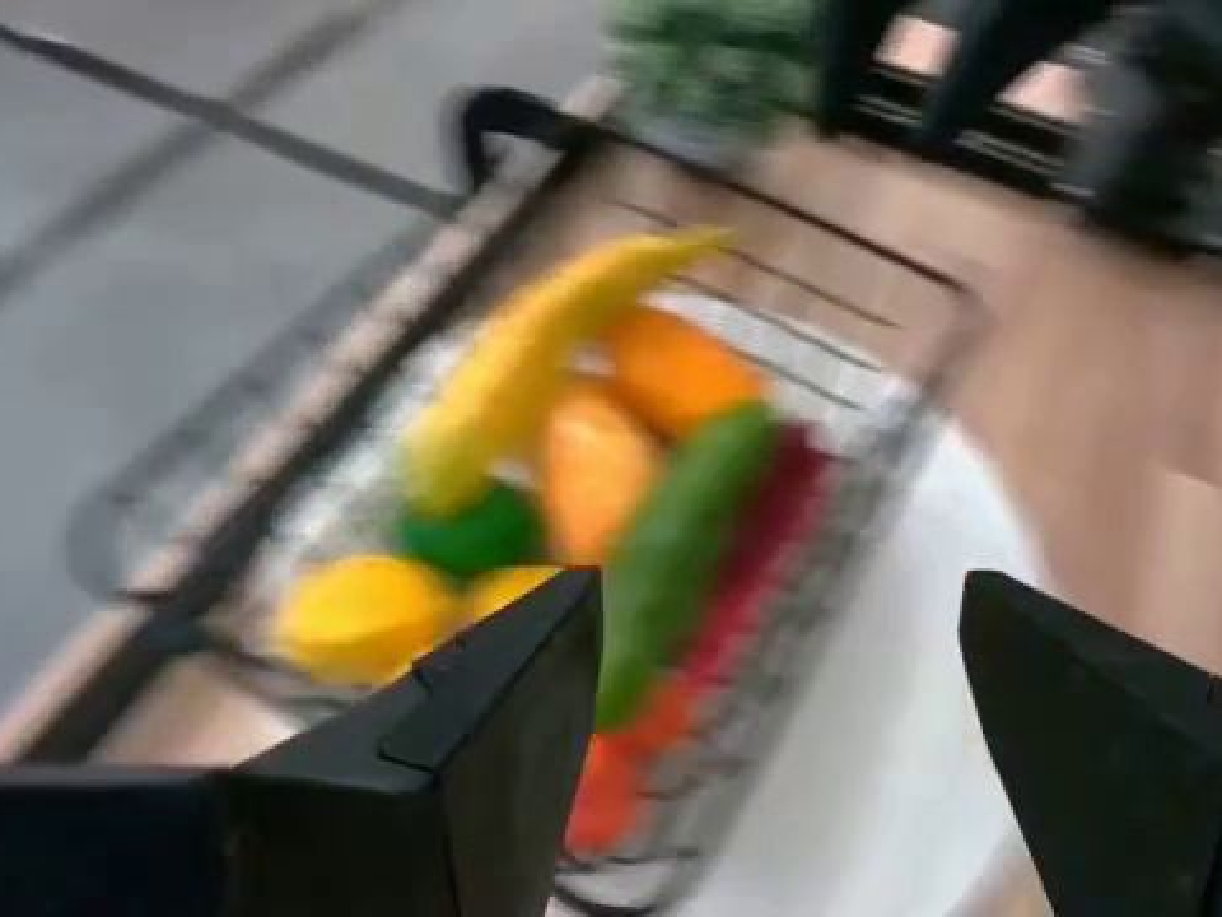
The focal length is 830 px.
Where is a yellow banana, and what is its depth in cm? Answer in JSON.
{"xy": [477, 421], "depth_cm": 35.7}
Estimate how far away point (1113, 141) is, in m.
0.60
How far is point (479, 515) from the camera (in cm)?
36.2
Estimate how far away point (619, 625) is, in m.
0.33
